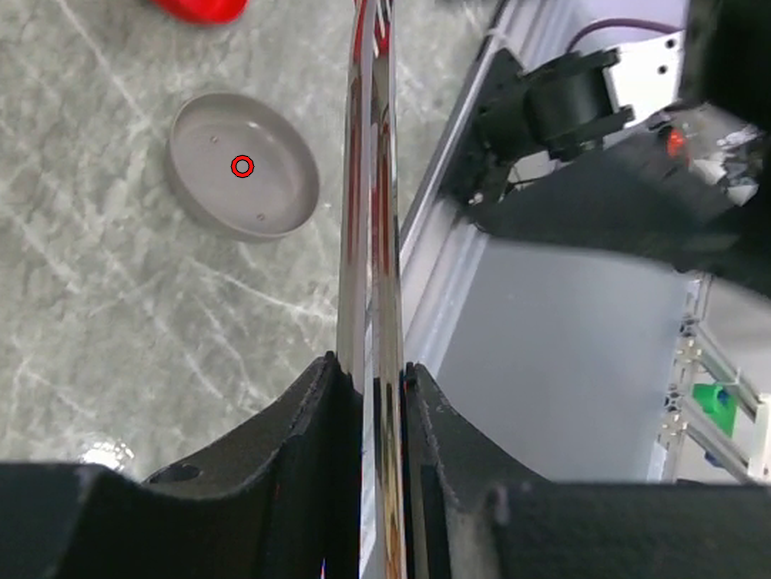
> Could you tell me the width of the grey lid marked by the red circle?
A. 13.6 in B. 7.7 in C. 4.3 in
C.
